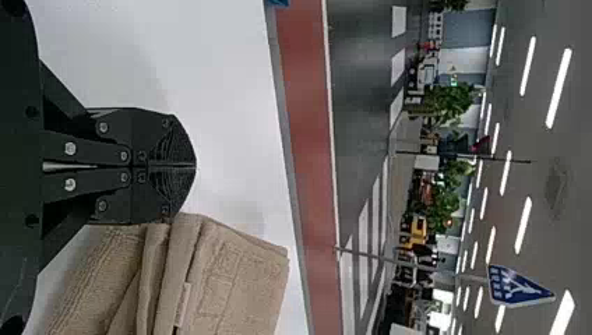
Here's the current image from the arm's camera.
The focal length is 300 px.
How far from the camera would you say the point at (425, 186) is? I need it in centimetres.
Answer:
It's roughly 1140.8 cm from the lens.
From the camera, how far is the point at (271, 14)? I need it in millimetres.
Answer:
Around 1830 mm.
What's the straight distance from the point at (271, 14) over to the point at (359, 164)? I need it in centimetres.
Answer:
approx 284.1 cm
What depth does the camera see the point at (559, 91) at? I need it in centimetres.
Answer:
Approximately 474.8 cm.
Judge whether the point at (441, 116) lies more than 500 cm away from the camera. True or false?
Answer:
True.
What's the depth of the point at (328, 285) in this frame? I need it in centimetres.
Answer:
It's about 343.2 cm away.
